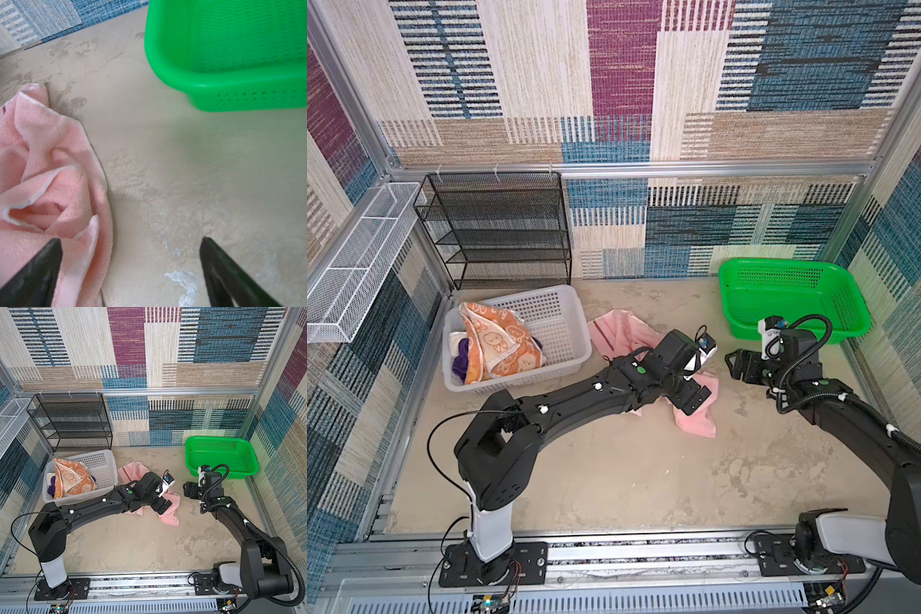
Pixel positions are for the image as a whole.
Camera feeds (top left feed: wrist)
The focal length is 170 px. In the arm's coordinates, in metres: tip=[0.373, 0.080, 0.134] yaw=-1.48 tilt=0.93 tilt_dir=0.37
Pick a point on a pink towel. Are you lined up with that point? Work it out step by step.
Pink towel: pixel (36, 159)
Spot straight below the gripper: (165, 239)
Gap right in the image ~ -0.166 m
Gap up in the image ~ 0.097 m
Image right, in the arm's axes = (cos(yaw), sin(yaw)) = (cos(-1.48), sin(-1.48)) = (0.091, -0.996)
Image up, in the arm's axes = (-sin(yaw), cos(yaw)) = (0.996, 0.091)
Move = gap right * image right + gap up * image up = -0.166 * (0.091, -0.996) + 0.097 * (0.996, 0.091) = (0.082, 0.174) m
New position = tip + move = (0.373, 0.080) + (0.082, 0.174) = (0.455, 0.254) m
Length of the move = sqrt(0.082**2 + 0.174**2) = 0.192 m
Lined up (within 0.02 m)? 0.192 >= 0.02, so no
